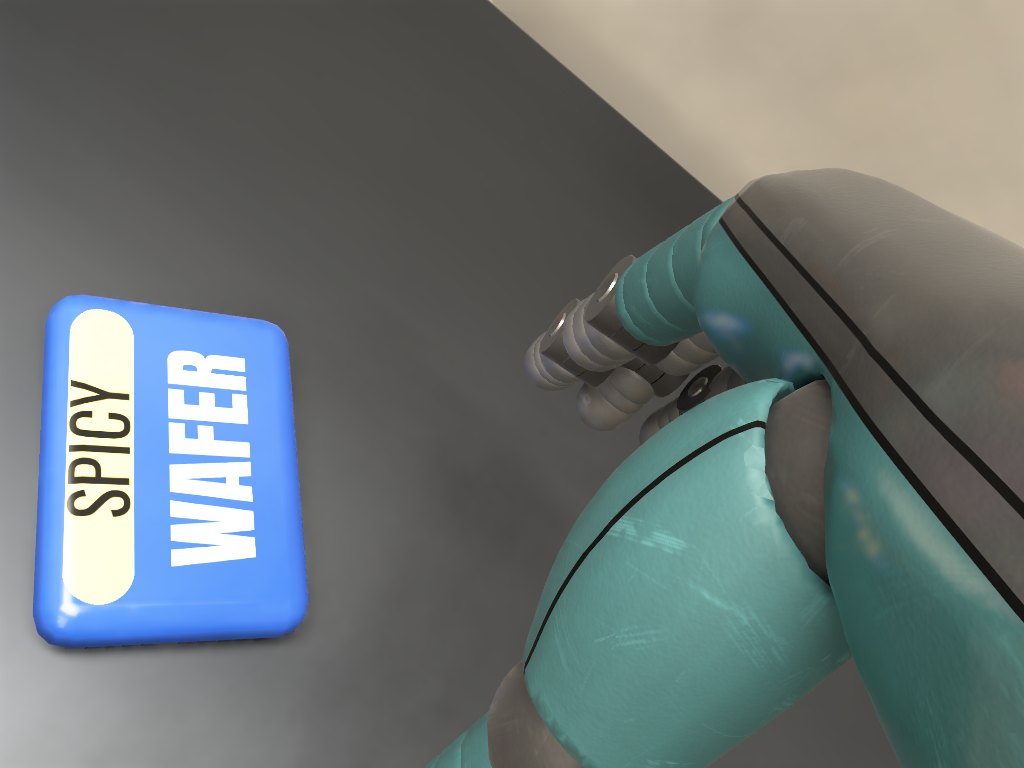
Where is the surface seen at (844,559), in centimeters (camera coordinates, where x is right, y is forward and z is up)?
(2.7, 7.6, -1.4)

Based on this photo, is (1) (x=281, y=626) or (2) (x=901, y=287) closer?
(2) (x=901, y=287)

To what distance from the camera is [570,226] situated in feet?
1.293

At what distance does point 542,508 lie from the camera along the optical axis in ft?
1.043

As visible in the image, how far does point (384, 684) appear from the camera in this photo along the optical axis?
0.259 m

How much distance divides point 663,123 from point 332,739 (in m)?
0.391

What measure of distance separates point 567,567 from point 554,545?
0.216 metres

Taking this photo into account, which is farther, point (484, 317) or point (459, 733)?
point (484, 317)

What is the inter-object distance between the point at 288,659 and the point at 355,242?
145 mm

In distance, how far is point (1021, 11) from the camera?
42.6 centimetres

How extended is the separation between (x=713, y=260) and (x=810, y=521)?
0.050 meters

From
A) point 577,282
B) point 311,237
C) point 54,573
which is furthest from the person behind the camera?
point 577,282

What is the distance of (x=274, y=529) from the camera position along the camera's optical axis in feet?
0.795

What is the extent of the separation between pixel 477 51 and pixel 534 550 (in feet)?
0.750

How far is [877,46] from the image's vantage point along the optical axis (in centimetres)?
45.8

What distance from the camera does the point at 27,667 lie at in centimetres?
21.4

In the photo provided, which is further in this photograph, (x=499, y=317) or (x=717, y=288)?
(x=499, y=317)

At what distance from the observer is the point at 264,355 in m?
0.264

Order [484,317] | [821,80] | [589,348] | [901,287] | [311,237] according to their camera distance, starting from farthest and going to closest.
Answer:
[821,80] > [484,317] > [311,237] > [589,348] > [901,287]

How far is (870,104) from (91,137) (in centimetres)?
37.4

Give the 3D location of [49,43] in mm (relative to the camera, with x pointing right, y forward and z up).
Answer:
(-145, 292, 107)

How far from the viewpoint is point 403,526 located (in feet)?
0.935

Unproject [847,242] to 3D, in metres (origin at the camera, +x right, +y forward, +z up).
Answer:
(0.036, 0.100, 0.015)
